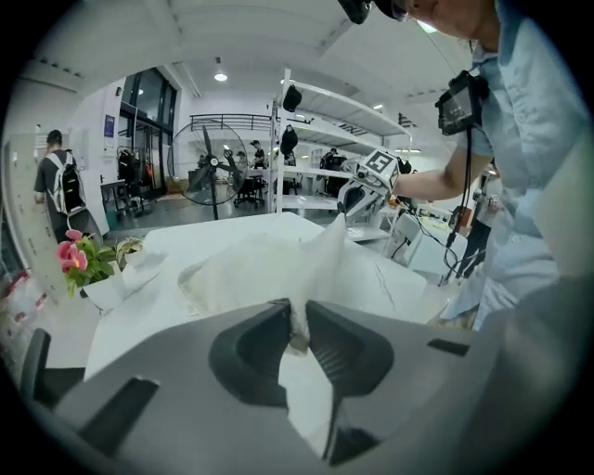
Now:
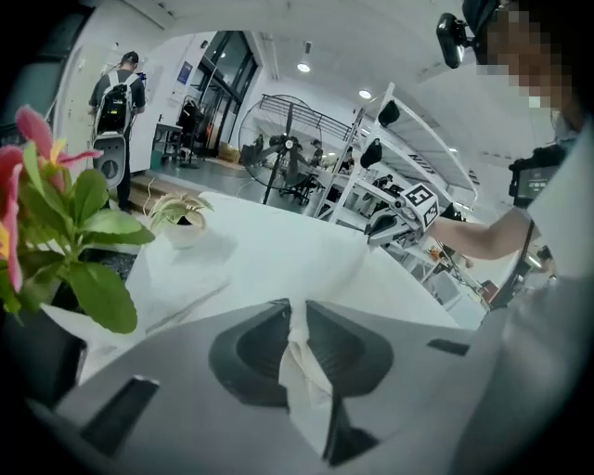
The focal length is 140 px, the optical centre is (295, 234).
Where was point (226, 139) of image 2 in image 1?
[170, 172]
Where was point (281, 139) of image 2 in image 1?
[207, 160]
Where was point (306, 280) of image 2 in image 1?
[206, 259]
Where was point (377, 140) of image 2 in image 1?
[289, 126]
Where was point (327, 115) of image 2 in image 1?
[257, 114]
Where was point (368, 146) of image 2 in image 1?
[282, 135]
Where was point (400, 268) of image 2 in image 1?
[316, 227]
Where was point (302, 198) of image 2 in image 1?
[257, 202]
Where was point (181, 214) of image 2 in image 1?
[130, 246]
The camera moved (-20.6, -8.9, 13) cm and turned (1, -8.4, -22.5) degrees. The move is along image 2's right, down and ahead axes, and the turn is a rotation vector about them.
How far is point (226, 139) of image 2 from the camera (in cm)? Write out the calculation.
Match in image 1: (170, 172)
Lens distortion: too large to triangulate
Estimated depth ~ 466.0 cm
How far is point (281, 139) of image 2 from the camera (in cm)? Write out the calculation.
Match in image 1: (207, 160)
Lens distortion: too large to triangulate
Estimated depth ~ 99.7 cm
